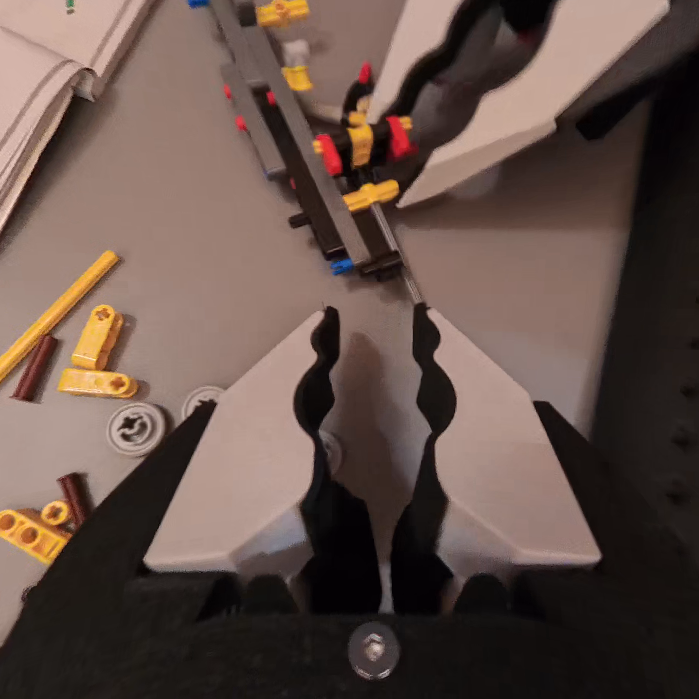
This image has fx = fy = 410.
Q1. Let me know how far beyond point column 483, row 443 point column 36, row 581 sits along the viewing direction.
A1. 5.5 centimeters

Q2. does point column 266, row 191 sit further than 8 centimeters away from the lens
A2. yes

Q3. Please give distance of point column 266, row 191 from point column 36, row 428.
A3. 12.4 centimeters

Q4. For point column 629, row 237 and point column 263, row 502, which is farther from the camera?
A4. point column 629, row 237

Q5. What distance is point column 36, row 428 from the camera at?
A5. 15.0 centimeters

